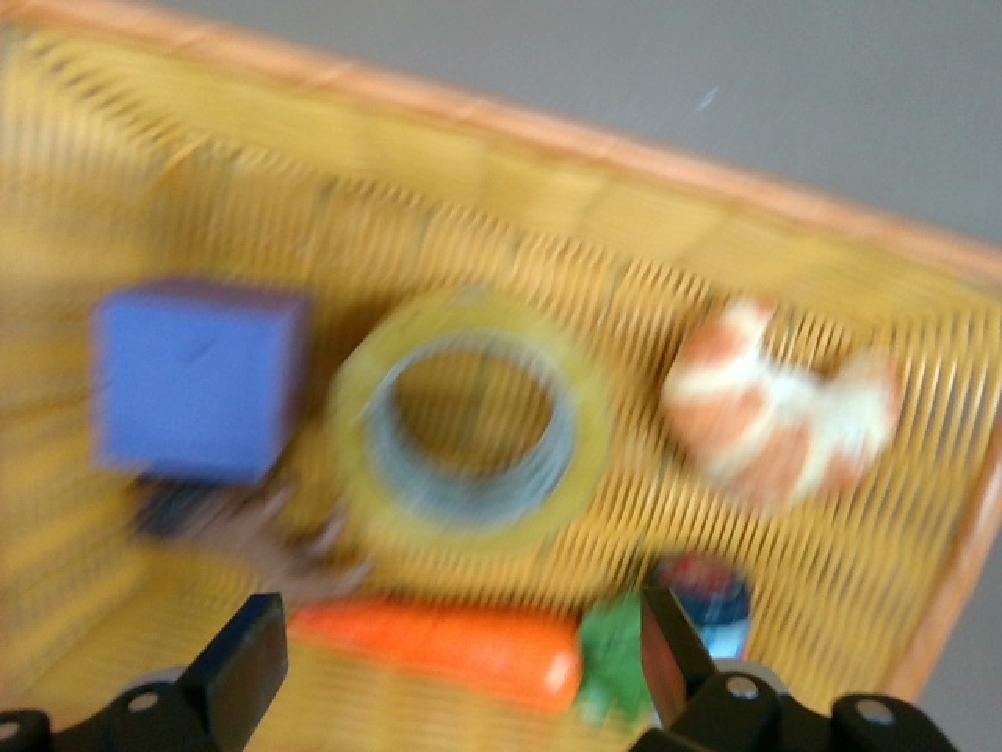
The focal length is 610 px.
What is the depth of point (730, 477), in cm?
25.2
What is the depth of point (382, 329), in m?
0.228
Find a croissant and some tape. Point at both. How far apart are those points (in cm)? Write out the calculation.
Croissant: at (777, 434), depth ≈ 24.3 cm
Tape: at (404, 497), depth ≈ 24.7 cm
Difference across the image ≈ 15.2 cm
Depth difference = 24.7 − 24.3 = 0.4 cm
Distance = √(difference across the image² + depth difference²) = √(15.2² + 0.4²) = 15.2 cm
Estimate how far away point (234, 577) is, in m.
0.295
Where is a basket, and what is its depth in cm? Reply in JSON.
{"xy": [173, 144], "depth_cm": 24.0}
